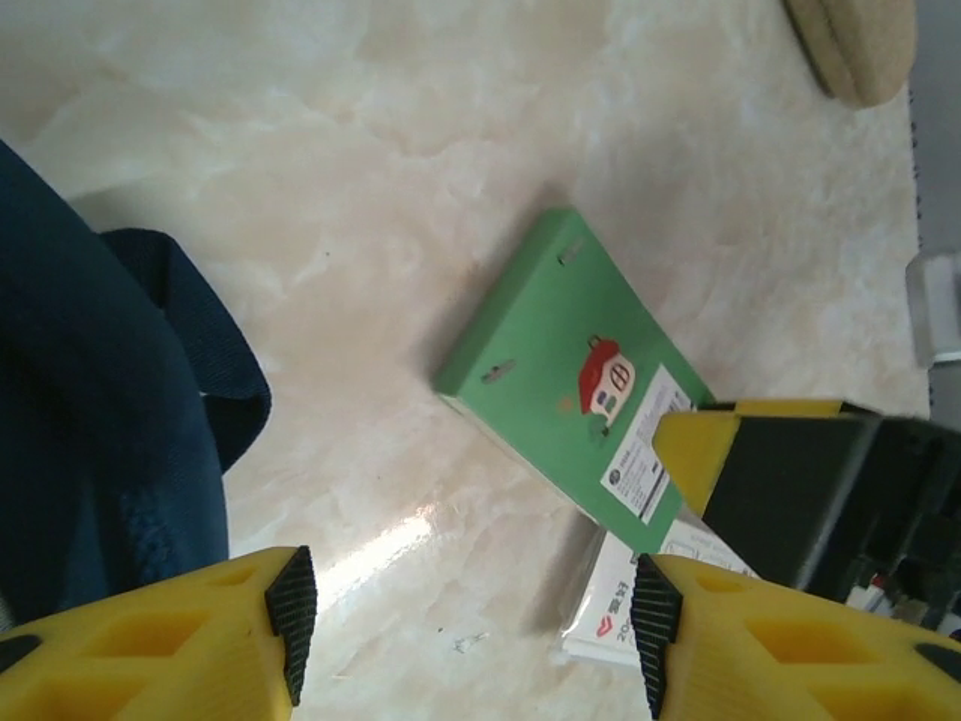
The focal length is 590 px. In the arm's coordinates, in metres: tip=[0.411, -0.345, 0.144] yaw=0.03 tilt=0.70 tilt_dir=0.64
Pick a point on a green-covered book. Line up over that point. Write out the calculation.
Green-covered book: pixel (562, 367)
Going straight down, the gripper lands at: (263, 444)
Gap right in the picture: about 0.113 m
Gap up in the picture: about 0.022 m
Picture right, in the arm's axes = (cos(yaw), sin(yaw)) = (cos(0.03), sin(0.03)) = (1.000, 0.030)
Picture up, in the arm's axes = (-sin(yaw), cos(yaw)) = (-0.030, 1.000)
Move = gap right * picture right + gap up * picture up = 0.113 * (1.000, 0.030) + 0.022 * (-0.030, 1.000) = (0.112, 0.025) m
New position = tip + move = (0.411, -0.345) + (0.112, 0.025) = (0.523, -0.320) m
Distance to move = sqrt(0.112^2 + 0.025^2) = 0.115 m
Lined up before the move (within 0.02 m)? 0.115 >= 0.02, so no
